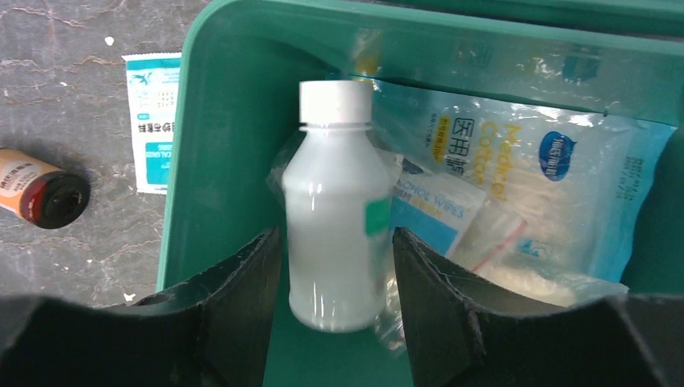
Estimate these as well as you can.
Depth check: is point (656, 60) in front of point (324, 76) from the camera's point of view?
a) Yes
b) No

a)

Give me the difference in range between point (385, 138) and point (577, 341), the first being farther.
a) 9.5 centimetres
b) 15.0 centimetres

b)

What's the depth to point (633, 27)?
a) 3.3 centimetres
b) 9.5 centimetres
c) 5.6 centimetres
d) 2.0 centimetres

b)

How far away does point (256, 364) sit from the point where this was shot?
a) 20.6 centimetres
b) 10.9 centimetres
c) 5.8 centimetres

b)

How far back from the lens is point (526, 129)?
a) 17.8 centimetres
b) 8.7 centimetres
c) 74.5 centimetres
d) 36.4 centimetres

a)

What's the 3D distance point (577, 341) to point (256, 364)?
a) 9.4 centimetres
b) 20.5 centimetres

a)

